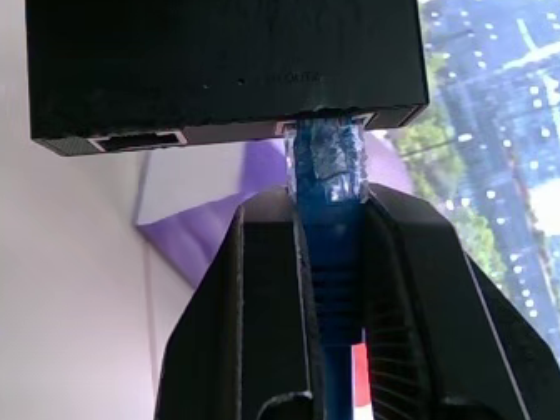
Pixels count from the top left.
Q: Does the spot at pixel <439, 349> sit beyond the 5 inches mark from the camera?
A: nope
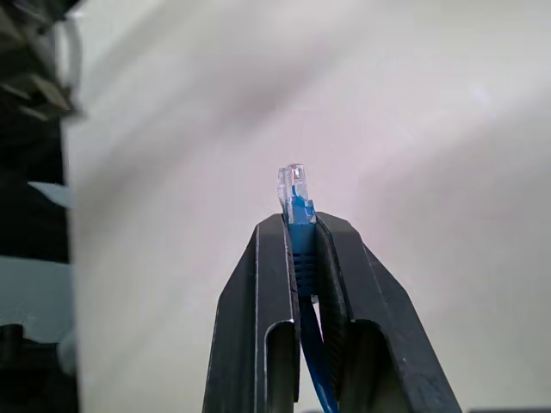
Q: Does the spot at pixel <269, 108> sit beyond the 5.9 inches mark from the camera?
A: yep
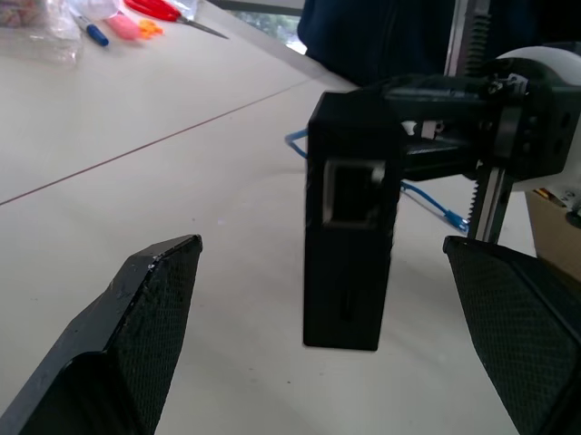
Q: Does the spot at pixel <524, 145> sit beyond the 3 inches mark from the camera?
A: yep
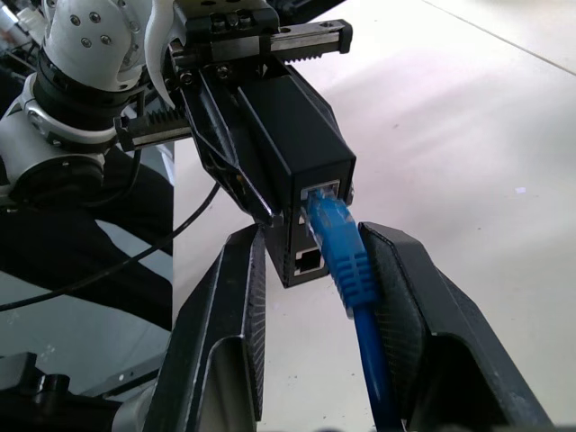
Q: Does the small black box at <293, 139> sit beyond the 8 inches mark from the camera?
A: nope
